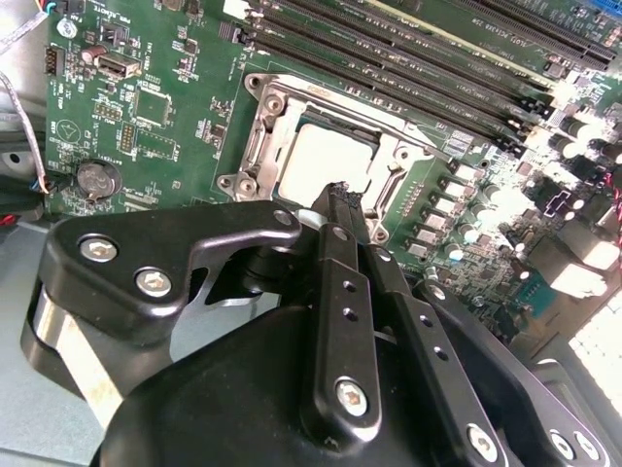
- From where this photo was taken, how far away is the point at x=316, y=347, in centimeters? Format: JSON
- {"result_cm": 7.3}
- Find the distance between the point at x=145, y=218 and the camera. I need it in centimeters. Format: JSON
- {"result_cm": 8.6}
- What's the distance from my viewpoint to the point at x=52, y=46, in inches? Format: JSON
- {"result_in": 6.9}
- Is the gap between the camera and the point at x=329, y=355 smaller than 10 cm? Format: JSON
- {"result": true}
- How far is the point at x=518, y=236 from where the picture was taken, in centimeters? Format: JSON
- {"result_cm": 22.3}
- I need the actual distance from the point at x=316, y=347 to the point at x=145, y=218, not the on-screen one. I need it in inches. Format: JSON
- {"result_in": 1.9}
